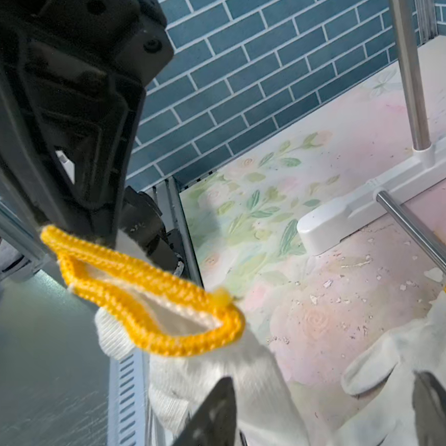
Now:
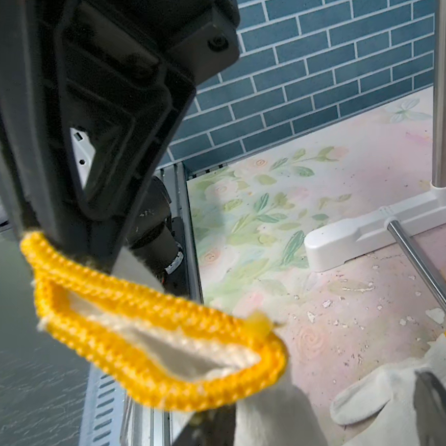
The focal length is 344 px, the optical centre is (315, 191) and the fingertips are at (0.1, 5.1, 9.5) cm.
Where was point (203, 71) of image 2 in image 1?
[146, 72]
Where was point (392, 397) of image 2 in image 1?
[399, 360]
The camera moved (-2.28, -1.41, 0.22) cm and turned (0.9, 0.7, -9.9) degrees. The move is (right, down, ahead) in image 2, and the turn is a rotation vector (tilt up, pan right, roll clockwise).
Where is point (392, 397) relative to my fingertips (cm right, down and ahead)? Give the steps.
Match in image 1: (399, 360)
Lens distortion: small, but non-square pixels can throw off triangulation
Estimated depth ≈ 31.4 cm
Right of the camera ≈ 7.0 cm
Down from the camera ≈ 17.5 cm
From the fingertips = (right, down, depth) - fingertips = (7.0, 17.5, 31.4) - (0.1, 5.1, 9.5) = (6.9, 12.4, 21.9) cm
Would the fingertips close on that exact spot? no
